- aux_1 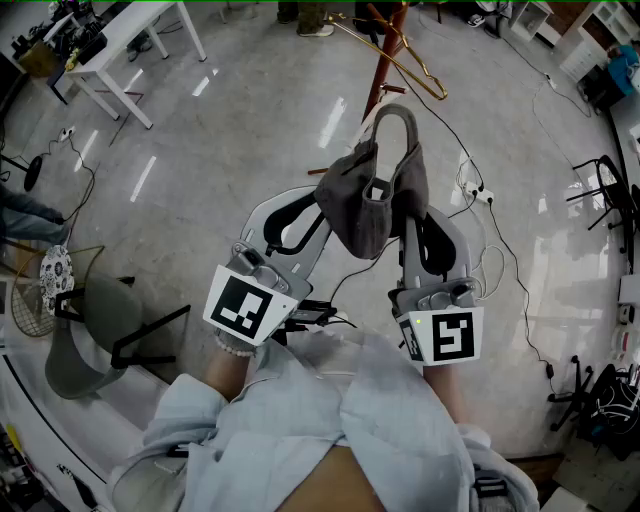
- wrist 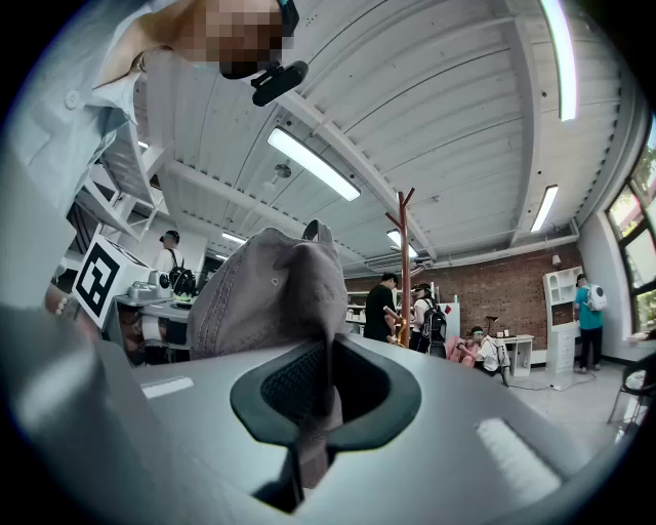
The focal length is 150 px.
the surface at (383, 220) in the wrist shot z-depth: 2.75 m
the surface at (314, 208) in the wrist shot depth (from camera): 2.74 m
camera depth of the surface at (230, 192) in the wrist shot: 2.36 m
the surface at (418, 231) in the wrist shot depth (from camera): 2.60 m
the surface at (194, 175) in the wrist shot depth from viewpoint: 1.94 m
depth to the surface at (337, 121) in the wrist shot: 1.27 m
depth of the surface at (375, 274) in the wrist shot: 4.68 m
